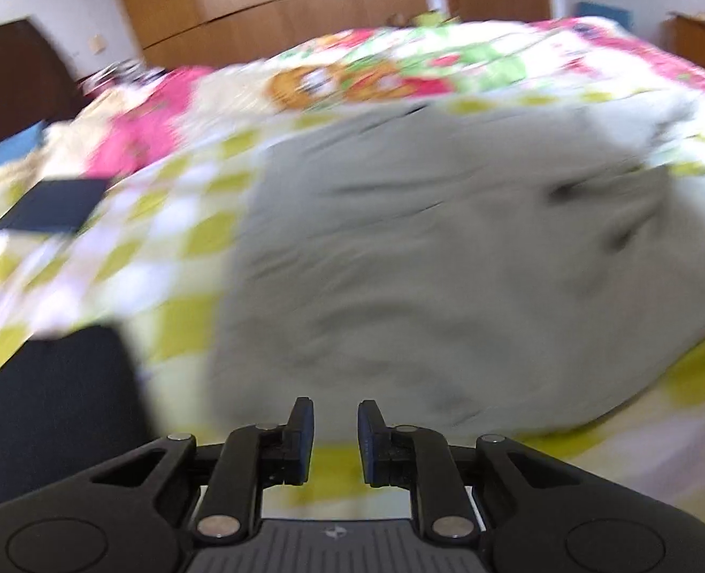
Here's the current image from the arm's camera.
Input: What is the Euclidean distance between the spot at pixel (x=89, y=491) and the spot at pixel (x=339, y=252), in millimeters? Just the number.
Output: 252
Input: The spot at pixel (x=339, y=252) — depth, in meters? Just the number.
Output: 0.297
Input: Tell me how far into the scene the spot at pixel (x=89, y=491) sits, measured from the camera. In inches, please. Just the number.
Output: 2.2
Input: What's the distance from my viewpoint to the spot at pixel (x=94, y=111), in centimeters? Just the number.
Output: 88.5
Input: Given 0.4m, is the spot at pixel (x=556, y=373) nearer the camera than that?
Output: yes
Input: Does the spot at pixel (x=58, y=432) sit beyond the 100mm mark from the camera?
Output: yes
